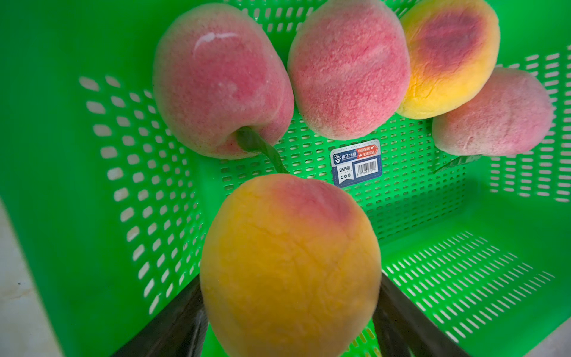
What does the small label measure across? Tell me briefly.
I'd say 3.4 centimeters.
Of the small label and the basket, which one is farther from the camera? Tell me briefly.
That would be the small label.
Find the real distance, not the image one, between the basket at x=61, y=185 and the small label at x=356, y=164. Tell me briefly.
Close to 17.9 centimeters.
